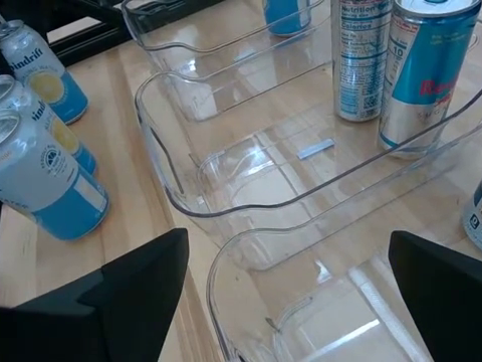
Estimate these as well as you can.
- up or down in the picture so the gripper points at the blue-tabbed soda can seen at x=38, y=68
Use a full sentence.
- To face the blue-tabbed soda can seen at x=38, y=68 head-on, the arm should shift in its camera frame up.
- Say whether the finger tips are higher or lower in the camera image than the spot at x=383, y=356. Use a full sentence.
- In the camera image, the finger tips appear higher than the spot at x=383, y=356.
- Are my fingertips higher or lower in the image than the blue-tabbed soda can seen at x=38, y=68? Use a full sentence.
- In the image, the fingertips appear lower than the blue-tabbed soda can seen at x=38, y=68.
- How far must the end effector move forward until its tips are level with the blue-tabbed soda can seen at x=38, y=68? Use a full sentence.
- Depth-wise, along the approach, the blue-tabbed soda can seen at x=38, y=68 lies in front of the fingers by 30.1 cm.
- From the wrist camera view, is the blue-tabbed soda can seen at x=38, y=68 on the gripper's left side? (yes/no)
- Yes
